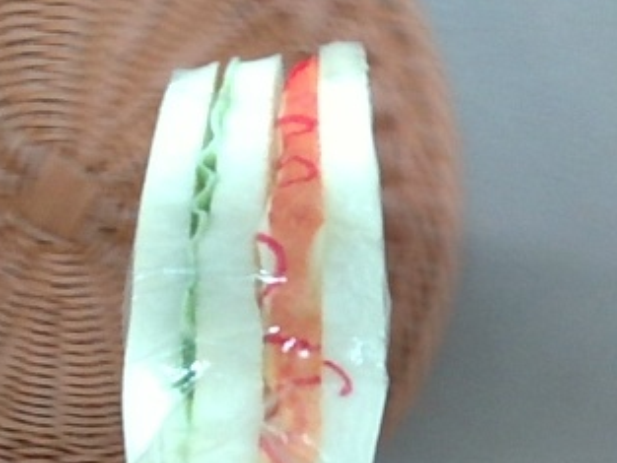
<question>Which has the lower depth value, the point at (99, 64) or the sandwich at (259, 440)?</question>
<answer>The sandwich at (259, 440) is closer to the camera.</answer>
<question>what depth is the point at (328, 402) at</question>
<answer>That's 13 centimetres.</answer>
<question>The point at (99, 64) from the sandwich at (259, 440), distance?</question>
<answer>It's about 20 centimetres.</answer>
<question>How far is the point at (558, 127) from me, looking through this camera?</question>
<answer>30 centimetres.</answer>
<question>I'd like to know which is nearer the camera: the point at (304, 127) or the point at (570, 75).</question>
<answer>Should be the point at (304, 127).</answer>
